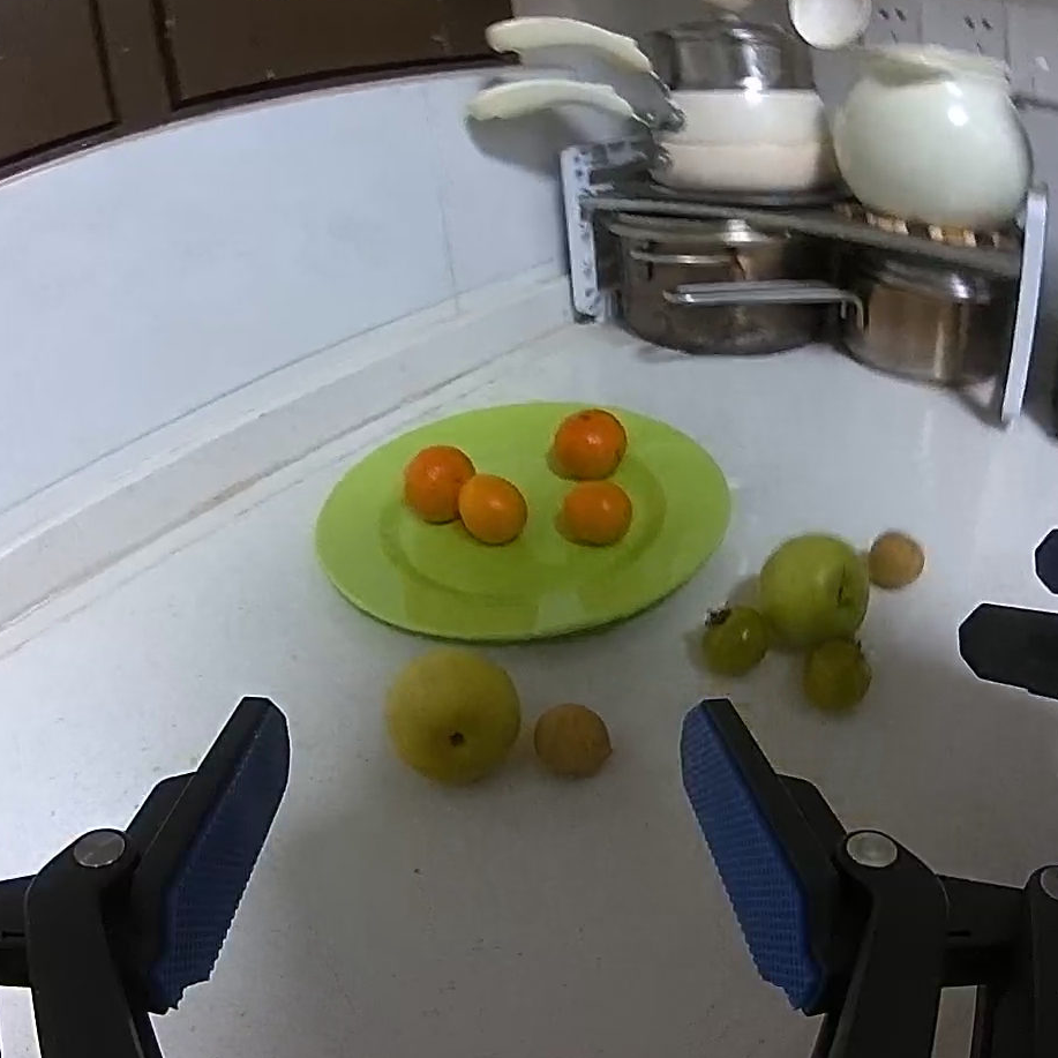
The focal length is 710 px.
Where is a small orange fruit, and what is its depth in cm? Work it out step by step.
Position in the image: (592, 443)
Edge pixels: (553, 444), (625, 444)
Size in the image = 625 - 553 = 72 px
Actual size ~ 4.2 cm
Depth = focal length * actual size / size in the image = 710 * 4.2 / 72 = 41.4 cm
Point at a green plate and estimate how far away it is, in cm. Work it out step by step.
Position in the image: (425, 578)
Edge pixels: (316, 551), (728, 492)
Size in the image = sqrt((728 - 316)**2 + (551 - 492)**2) = 416 px
Actual size ~ 21.7 cm
Depth = focal length * actual size / size in the image = 710 * 21.7 / 416 = 37.0 cm
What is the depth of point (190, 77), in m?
0.40
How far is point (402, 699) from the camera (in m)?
0.24
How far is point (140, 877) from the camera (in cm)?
6.8
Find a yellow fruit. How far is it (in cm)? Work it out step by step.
Position in the image: (450, 708)
Edge pixels: (392, 682), (510, 747)
Size in the image = sqrt((510 - 392)**2 + (747 - 682)**2) = 135 px
Actual size ~ 4.8 cm
Depth = focal length * actual size / size in the image = 710 * 4.8 / 135 = 25.2 cm
